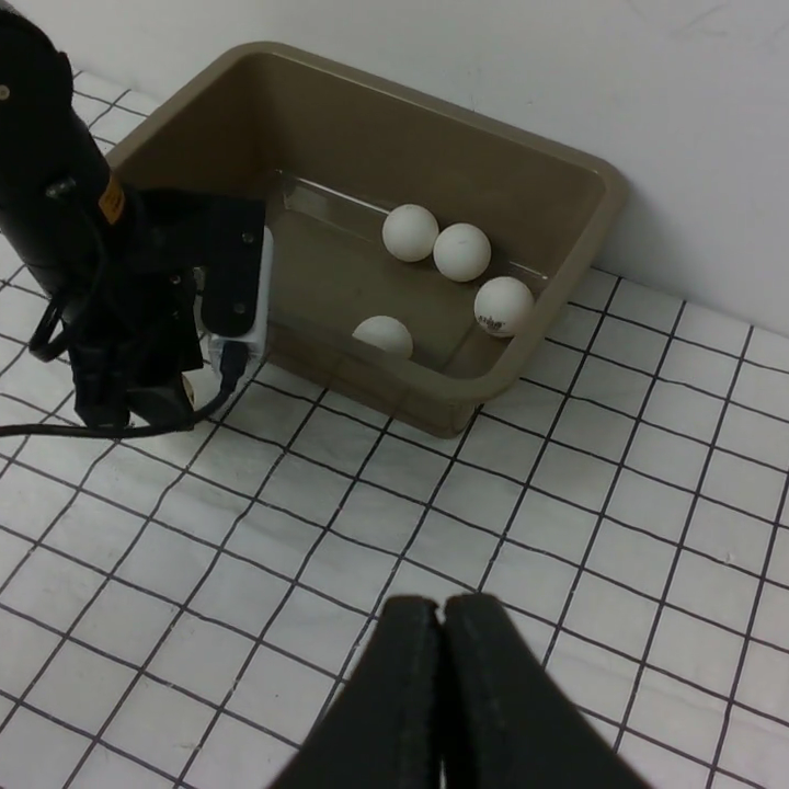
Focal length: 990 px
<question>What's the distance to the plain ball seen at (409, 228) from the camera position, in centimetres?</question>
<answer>70 cm.</answer>
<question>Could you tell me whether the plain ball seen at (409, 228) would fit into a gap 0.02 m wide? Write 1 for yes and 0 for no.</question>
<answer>0</answer>
